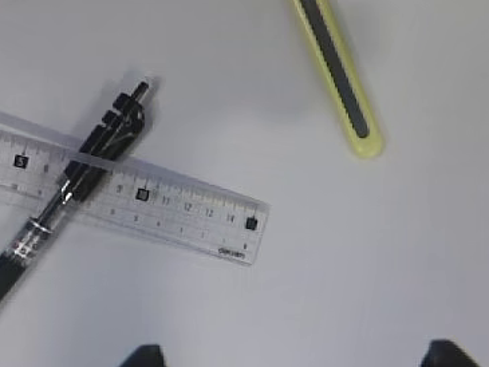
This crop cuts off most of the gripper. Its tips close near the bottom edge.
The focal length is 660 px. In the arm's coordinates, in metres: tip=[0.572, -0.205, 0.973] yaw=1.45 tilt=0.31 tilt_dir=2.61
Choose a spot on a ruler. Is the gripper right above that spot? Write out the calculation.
Ruler: pixel (176, 209)
Going straight down, the gripper lands at: (233, 225)
Gap right in the image ~ -0.025 m
Gap up in the image ~ 0.008 m
Image right, in the arm's axes = (cos(yaw), sin(yaw)) = (cos(1.45), sin(1.45)) = (0.121, 0.993)
Image up, in the arm's axes = (-sin(yaw), cos(yaw)) = (-0.993, 0.121)
Move = gap right * image right + gap up * image up = -0.025 * (0.121, 0.993) + 0.008 * (-0.993, 0.121) = (-0.011, -0.024) m
Target = tip + move = (0.572, -0.205) + (-0.011, -0.024) = (0.561, -0.229) m
Distance to move = sqrt((-0.011)**2 + (-0.024)**2) = 0.026 m
Lined up (within 0.02 m)? 0.026 >= 0.02, so no
